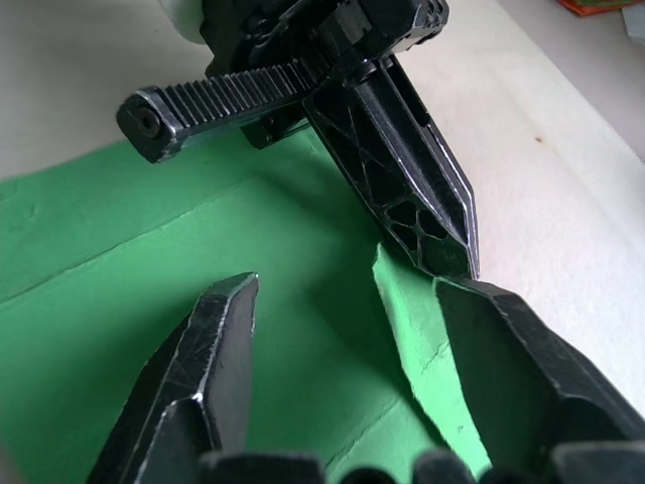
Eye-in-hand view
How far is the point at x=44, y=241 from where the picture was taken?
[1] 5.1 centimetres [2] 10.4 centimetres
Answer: [2] 10.4 centimetres
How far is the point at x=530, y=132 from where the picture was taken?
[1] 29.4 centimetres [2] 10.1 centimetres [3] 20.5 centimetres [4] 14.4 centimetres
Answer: [3] 20.5 centimetres
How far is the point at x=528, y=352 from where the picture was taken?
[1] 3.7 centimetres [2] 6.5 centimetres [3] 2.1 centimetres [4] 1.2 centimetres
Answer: [2] 6.5 centimetres
